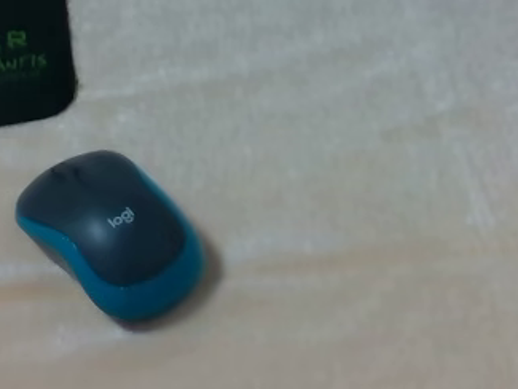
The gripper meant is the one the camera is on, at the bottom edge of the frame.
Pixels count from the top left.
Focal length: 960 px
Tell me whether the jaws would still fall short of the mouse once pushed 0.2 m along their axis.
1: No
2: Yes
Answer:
2
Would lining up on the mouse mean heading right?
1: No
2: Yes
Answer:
1
